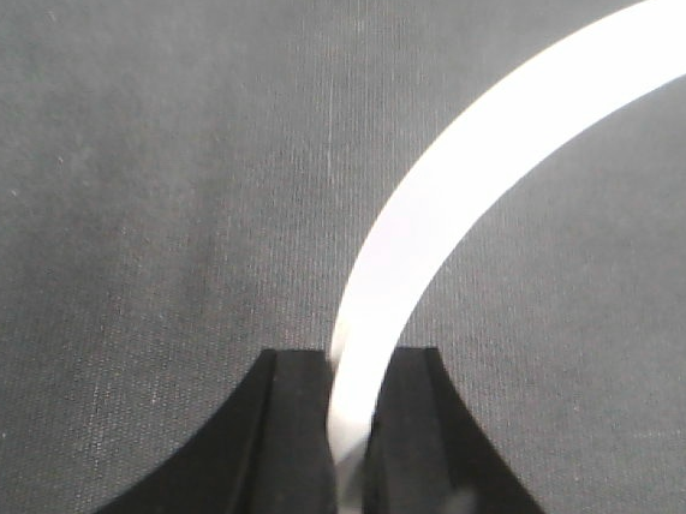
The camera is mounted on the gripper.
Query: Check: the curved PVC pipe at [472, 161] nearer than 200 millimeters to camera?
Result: yes
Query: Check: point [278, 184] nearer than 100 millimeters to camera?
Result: no
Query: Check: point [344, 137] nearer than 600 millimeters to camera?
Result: yes
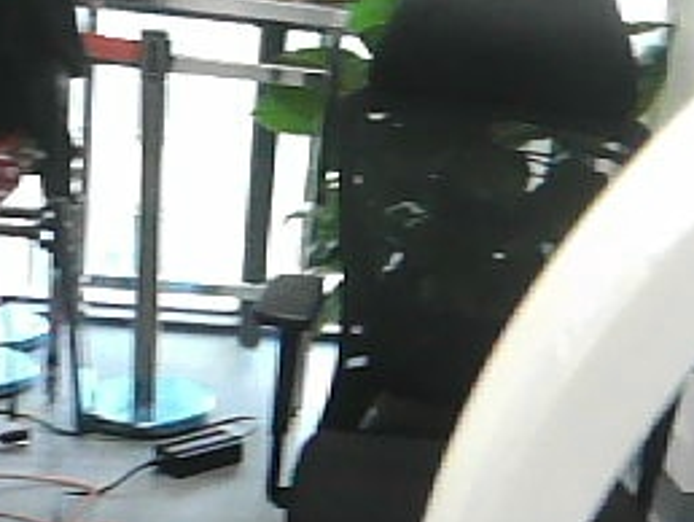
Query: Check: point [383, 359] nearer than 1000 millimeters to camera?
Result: no
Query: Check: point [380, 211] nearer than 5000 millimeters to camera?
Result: yes
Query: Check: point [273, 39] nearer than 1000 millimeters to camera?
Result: no
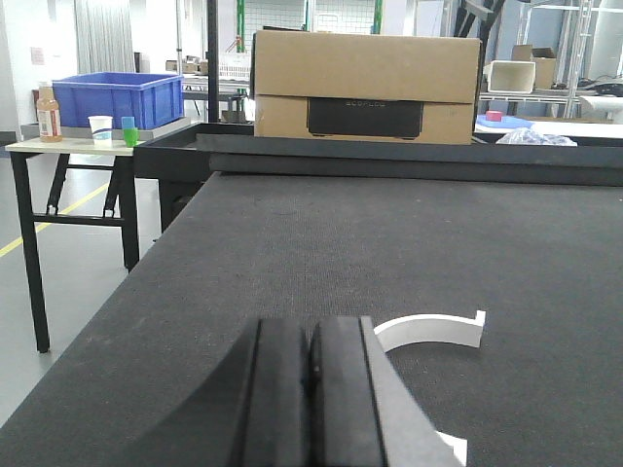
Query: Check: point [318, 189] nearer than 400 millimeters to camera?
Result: no
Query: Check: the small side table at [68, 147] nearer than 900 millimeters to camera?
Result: no
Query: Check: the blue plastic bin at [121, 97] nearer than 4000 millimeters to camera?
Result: yes
